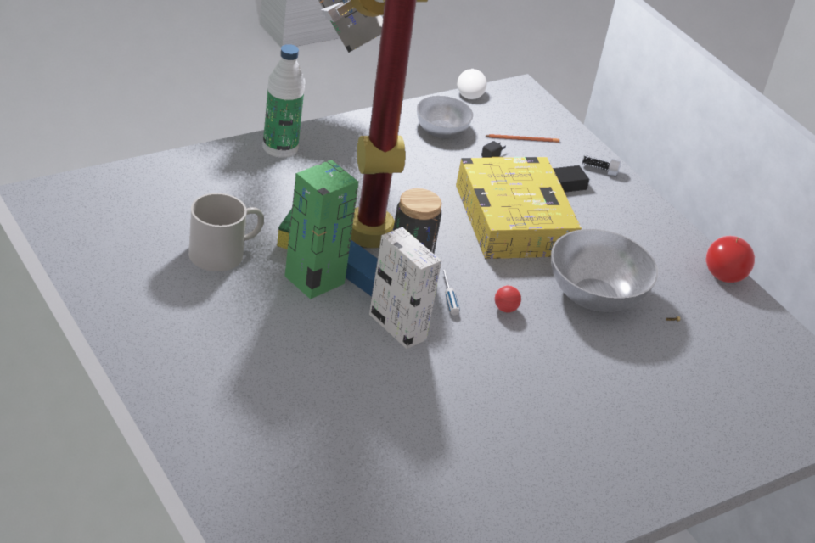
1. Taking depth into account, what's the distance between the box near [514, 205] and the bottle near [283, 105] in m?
Roughly 0.4 m in a straight line.
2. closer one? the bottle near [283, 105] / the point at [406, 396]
The point at [406, 396] is nearer the lens.
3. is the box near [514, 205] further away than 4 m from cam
Nope.
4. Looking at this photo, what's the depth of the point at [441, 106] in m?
The depth is 2.7 m.
